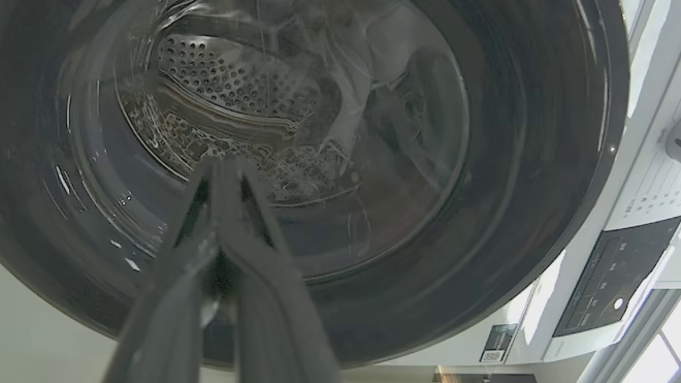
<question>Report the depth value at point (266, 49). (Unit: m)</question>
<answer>I'd estimate 0.363 meters.</answer>
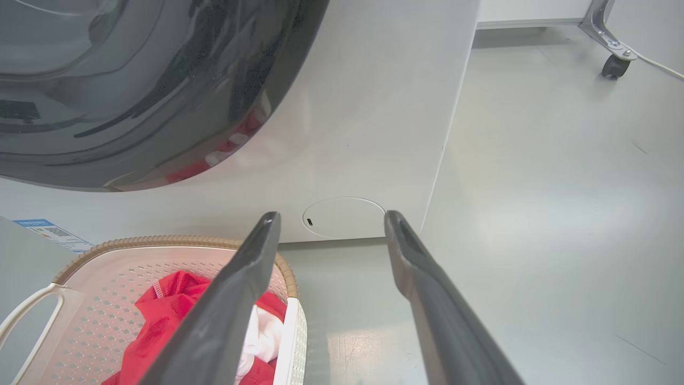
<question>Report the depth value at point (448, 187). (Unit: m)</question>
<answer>I'd estimate 0.474 meters.</answer>
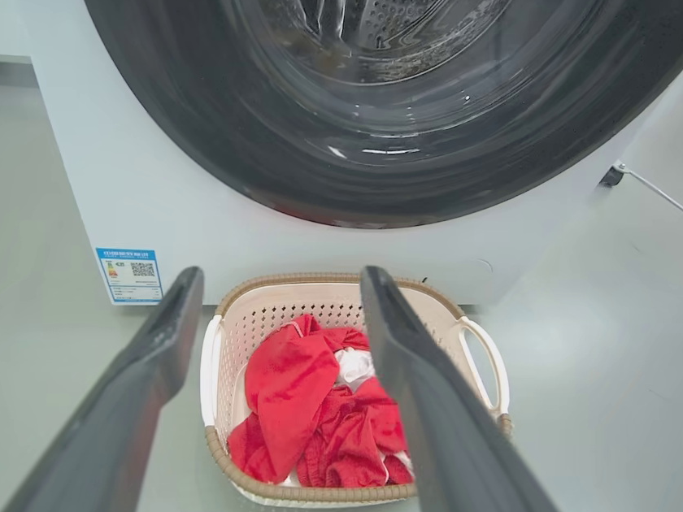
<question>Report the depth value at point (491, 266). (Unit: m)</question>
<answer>I'd estimate 0.609 meters.</answer>
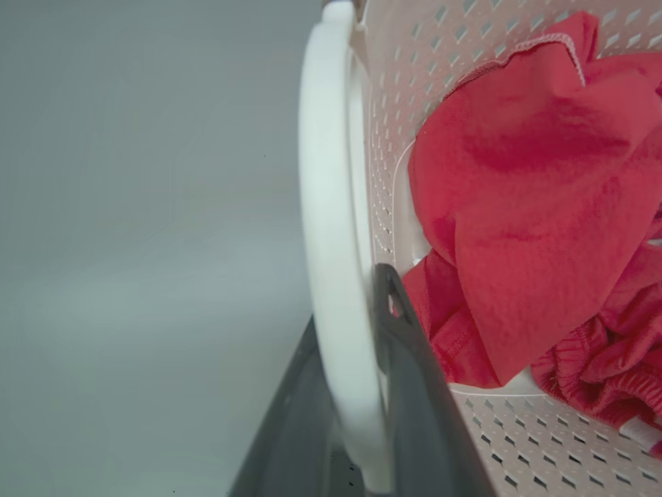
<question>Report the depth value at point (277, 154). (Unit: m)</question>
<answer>I'd estimate 0.382 meters.</answer>
